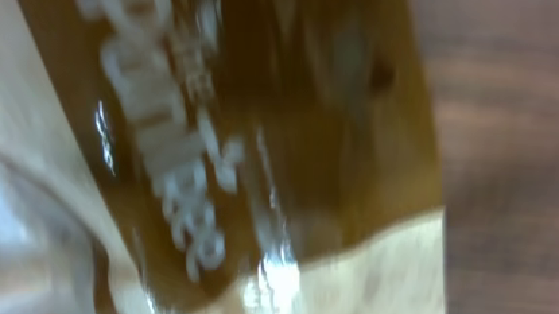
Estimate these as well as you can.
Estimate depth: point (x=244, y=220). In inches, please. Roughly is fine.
Approx. 3in.
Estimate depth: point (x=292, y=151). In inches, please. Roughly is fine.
Approx. 3in.
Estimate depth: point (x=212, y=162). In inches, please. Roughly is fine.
Approx. 3in.
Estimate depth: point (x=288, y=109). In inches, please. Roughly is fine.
Approx. 3in.
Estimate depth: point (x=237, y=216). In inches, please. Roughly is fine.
Approx. 3in.
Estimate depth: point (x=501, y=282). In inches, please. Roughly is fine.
Approx. 5in.
